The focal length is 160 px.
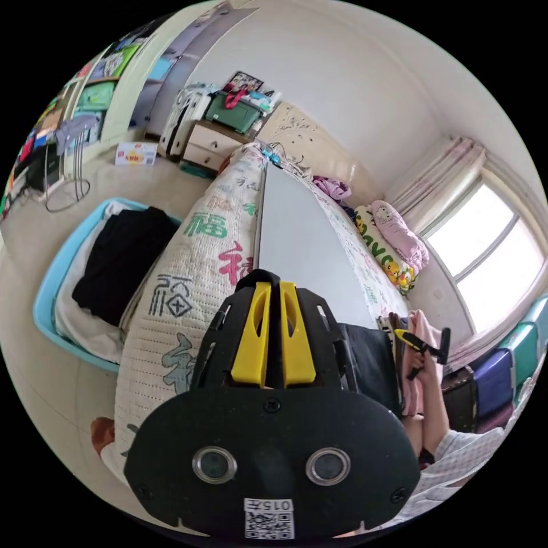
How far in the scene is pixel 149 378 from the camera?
5.44 inches

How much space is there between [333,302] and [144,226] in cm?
66.8

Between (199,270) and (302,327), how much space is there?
0.797ft

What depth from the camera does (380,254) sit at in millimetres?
1375

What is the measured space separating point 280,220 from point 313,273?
0.757 feet

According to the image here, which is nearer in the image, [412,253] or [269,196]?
[269,196]

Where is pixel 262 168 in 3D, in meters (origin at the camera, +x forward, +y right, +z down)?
(0.953, -0.094, -0.770)

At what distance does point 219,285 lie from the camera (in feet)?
0.898

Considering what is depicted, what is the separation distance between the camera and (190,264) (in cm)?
26.7

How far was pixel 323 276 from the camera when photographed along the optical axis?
492mm

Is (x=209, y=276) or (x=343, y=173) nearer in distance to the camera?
(x=209, y=276)

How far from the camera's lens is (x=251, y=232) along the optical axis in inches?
17.10

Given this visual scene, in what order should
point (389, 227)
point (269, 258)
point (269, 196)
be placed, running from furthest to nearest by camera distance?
point (389, 227)
point (269, 196)
point (269, 258)

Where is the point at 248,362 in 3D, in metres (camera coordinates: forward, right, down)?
(0.066, -0.012, 0.037)

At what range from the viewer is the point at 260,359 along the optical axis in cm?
6.7

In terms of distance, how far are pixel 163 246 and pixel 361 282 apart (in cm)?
84.7

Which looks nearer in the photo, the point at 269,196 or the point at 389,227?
the point at 269,196

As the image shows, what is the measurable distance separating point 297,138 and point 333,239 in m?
1.730

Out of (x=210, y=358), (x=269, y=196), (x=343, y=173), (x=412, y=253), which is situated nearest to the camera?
(x=210, y=358)

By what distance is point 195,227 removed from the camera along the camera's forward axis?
334 mm

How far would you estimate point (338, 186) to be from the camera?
1.859m

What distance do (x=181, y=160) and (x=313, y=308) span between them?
198.3cm

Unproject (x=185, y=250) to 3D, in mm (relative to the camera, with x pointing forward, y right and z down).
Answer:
(282, -179, -57)
